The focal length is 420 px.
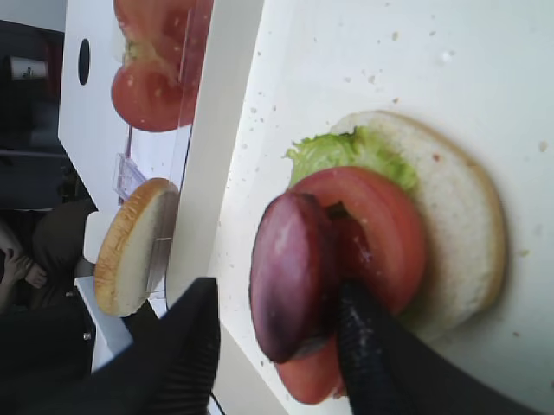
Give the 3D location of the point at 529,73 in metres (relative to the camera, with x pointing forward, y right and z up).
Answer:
(0.118, 0.069, 0.033)

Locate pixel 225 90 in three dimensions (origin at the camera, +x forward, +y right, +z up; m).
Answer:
(0.232, -0.030, 0.057)

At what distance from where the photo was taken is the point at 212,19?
0.217 metres

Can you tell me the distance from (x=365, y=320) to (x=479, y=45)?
0.300 feet

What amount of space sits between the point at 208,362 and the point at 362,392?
3.8 cm

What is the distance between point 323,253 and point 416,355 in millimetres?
38

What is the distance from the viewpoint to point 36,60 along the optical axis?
4.845 feet

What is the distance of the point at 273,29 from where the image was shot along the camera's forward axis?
0.706ft

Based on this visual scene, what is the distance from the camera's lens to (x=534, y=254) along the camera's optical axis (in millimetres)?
117

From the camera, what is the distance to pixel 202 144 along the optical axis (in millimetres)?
240

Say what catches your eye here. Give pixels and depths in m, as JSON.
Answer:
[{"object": "meat patty", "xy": [294, 277], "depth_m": 0.113}, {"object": "tomato slice", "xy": [381, 234], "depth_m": 0.121}]

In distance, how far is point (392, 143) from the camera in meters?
0.136

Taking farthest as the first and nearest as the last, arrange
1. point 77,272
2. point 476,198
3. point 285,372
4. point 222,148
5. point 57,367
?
point 77,272 > point 57,367 > point 222,148 > point 285,372 > point 476,198

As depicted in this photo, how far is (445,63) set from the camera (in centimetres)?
13.8

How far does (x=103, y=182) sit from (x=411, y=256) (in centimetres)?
43.6

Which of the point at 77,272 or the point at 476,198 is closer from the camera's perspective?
the point at 476,198

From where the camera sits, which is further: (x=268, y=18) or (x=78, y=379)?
(x=78, y=379)

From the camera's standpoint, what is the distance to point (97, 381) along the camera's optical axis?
0.071 metres
